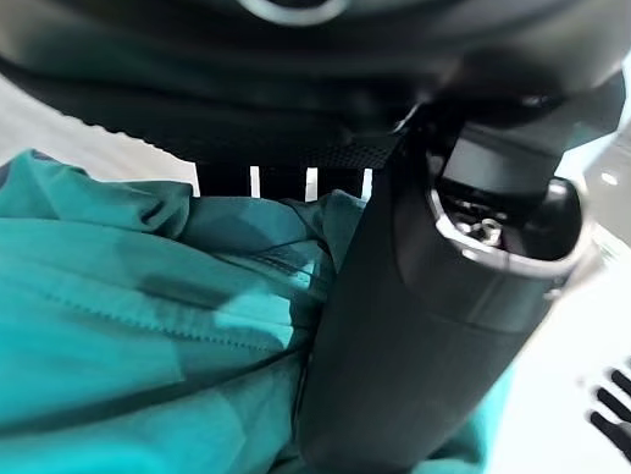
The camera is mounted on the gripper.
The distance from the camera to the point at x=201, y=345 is 4 in.
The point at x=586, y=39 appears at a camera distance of 2 in.
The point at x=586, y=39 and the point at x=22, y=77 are 4 in apart.
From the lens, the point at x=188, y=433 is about 3 in away.
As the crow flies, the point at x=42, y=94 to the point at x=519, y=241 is 4 in.
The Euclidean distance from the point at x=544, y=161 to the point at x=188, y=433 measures 4 in.
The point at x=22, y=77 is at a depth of 3 in.
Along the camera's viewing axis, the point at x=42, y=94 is 3 in out.
